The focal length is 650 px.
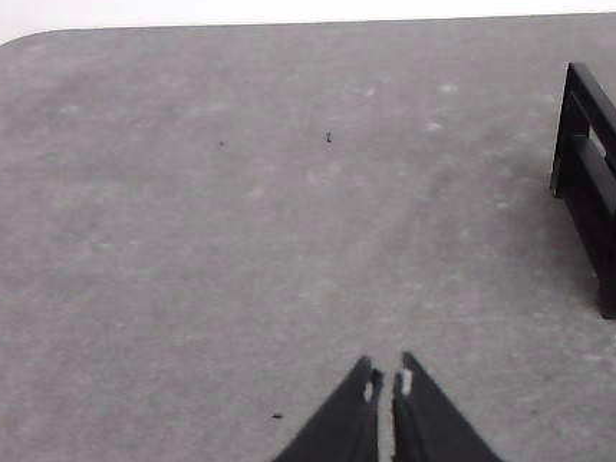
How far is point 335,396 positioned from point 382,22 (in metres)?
0.643

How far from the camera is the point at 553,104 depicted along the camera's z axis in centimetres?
48.7

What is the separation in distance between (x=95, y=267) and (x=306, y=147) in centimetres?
16.8

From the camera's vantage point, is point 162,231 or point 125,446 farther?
point 162,231

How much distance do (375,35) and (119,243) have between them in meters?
0.385

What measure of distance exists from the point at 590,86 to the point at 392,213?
0.425 ft

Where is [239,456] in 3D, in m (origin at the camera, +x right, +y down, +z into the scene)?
(-0.025, 0.084, 0.251)

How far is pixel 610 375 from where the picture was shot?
26.1 cm

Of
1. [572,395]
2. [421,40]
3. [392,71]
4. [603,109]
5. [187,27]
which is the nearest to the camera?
[572,395]

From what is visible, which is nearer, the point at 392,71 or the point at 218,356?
the point at 218,356

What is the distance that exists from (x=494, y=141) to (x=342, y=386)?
36.8 centimetres

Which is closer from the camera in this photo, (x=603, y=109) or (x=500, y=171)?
(x=603, y=109)

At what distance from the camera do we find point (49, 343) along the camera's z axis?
1.038 feet

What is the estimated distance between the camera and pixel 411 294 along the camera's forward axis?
1.040ft

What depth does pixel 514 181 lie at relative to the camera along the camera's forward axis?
0.396 metres

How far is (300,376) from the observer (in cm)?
28.1

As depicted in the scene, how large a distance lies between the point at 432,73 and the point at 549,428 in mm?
382

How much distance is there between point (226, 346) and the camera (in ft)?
0.989

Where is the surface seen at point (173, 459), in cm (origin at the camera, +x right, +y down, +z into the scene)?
(-5.0, 8.5, 25.4)

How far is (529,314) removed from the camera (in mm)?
296

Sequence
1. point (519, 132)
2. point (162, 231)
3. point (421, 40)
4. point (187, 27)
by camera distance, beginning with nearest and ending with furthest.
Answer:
point (162, 231), point (519, 132), point (421, 40), point (187, 27)

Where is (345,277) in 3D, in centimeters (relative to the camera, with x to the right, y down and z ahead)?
(1.9, 2.4, 33.4)

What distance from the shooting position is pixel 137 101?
55.6 centimetres
